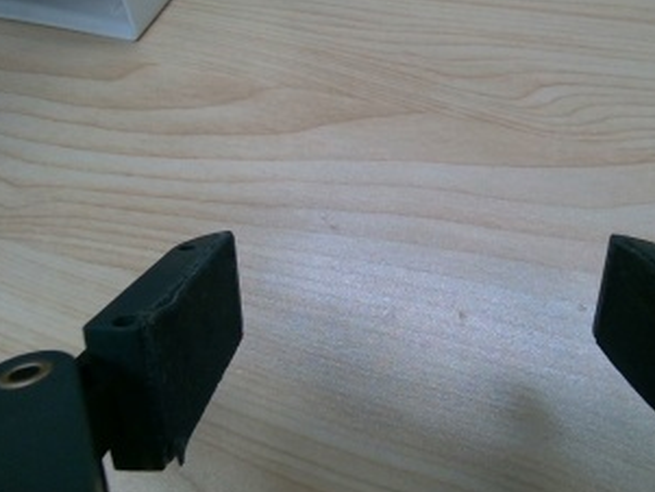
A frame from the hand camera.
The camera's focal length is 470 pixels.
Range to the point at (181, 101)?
18.2 centimetres.
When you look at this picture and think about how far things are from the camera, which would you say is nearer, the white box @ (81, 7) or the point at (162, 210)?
The point at (162, 210).
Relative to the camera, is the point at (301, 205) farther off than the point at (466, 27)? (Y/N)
N.
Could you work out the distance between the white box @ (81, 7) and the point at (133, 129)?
8.1 centimetres.
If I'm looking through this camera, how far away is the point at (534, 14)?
18.7 centimetres.
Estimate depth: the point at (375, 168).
15.5 centimetres.
